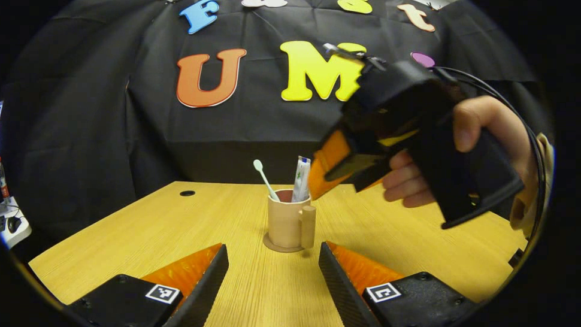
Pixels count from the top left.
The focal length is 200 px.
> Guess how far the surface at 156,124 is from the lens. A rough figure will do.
It's roughly 573 mm from the lens.
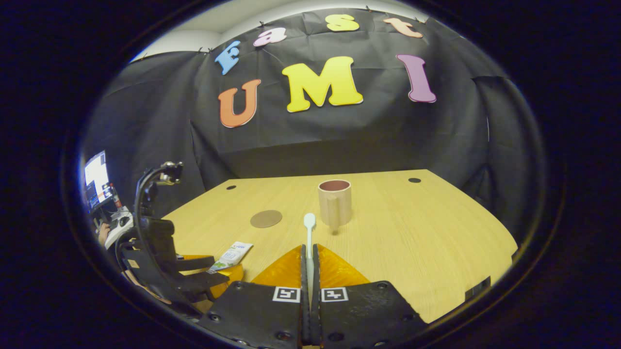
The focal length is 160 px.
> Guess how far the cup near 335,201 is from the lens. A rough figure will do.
It's roughly 294 mm from the lens.
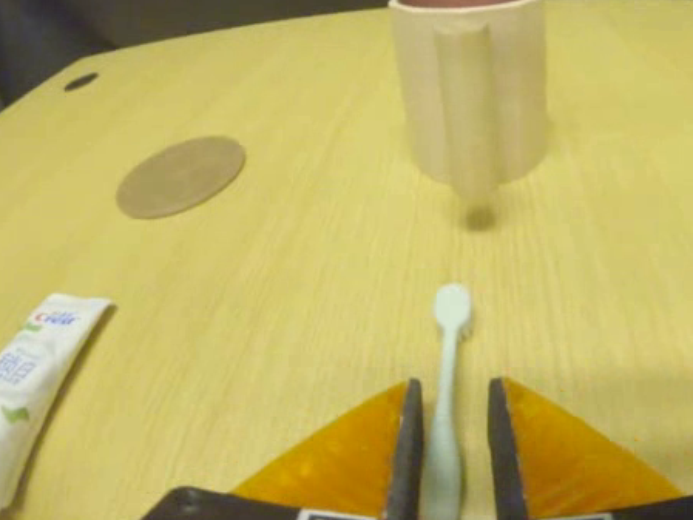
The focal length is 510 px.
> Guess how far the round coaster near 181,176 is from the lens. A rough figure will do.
It's roughly 318 mm from the lens.
